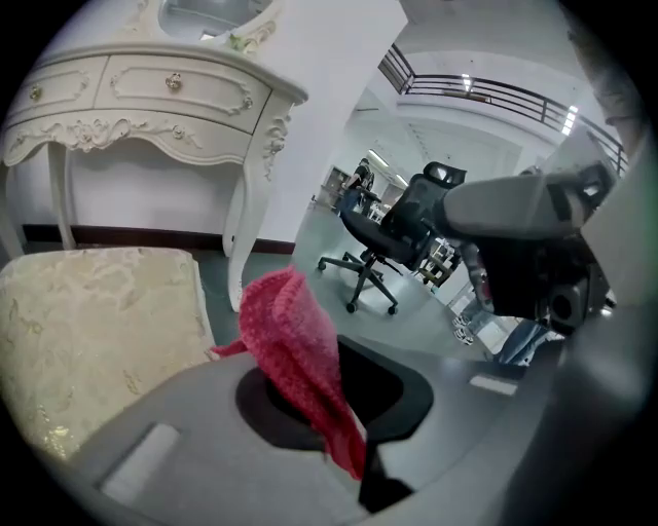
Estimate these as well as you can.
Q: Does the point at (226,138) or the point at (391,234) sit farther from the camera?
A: The point at (391,234).
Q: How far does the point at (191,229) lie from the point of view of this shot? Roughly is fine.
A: 66cm.
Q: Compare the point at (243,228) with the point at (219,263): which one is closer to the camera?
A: The point at (243,228).
